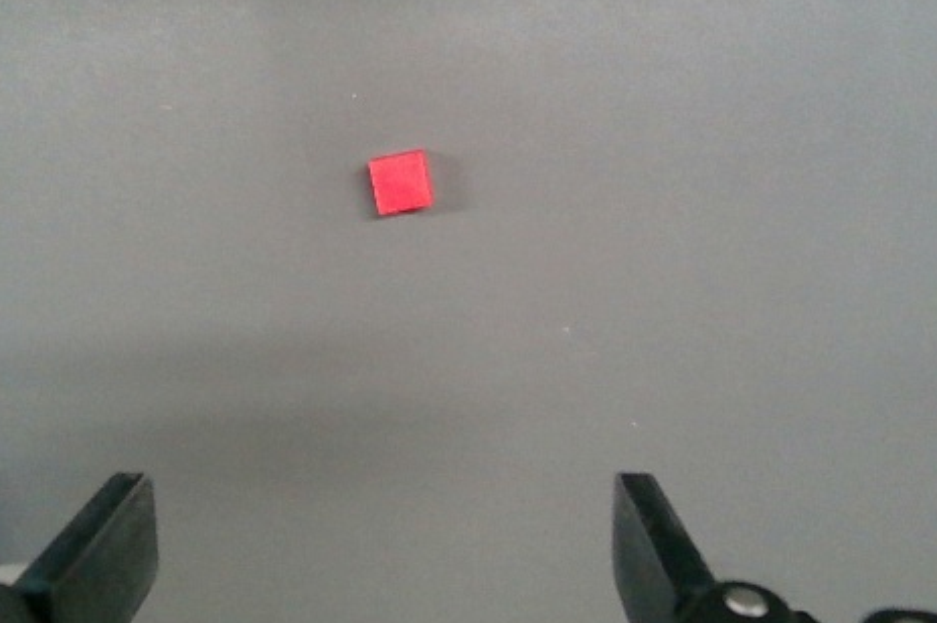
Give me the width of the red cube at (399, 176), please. Approximately 3.8 cm.
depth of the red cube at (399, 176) Approximately 52.2 cm.
